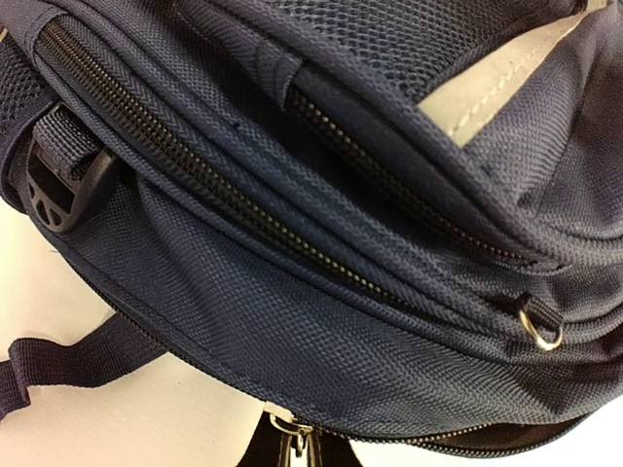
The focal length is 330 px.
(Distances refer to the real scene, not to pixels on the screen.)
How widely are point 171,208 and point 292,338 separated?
0.04m

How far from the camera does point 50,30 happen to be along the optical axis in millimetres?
65

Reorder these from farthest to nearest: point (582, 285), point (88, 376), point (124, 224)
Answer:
point (88, 376), point (124, 224), point (582, 285)

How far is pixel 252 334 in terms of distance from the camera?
0.07 meters

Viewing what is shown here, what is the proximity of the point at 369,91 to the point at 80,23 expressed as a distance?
0.263 ft

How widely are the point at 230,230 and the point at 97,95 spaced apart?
1.92 inches

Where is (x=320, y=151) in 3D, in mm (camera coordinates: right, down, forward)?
(3, -14, 61)

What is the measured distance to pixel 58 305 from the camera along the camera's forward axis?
0.406 feet

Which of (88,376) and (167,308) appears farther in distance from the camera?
(88,376)

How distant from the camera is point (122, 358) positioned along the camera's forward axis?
120 millimetres

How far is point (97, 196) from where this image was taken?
0.08 m

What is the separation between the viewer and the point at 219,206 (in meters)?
0.07

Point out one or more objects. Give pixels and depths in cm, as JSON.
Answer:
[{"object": "bag", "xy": [292, 243], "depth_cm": 6.5}]

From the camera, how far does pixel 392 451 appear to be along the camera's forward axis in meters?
0.12

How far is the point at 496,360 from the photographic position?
6.6cm

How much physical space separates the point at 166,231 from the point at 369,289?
0.154 feet

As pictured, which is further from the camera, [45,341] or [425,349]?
[45,341]

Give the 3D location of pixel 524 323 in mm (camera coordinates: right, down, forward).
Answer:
(50, 22, 62)
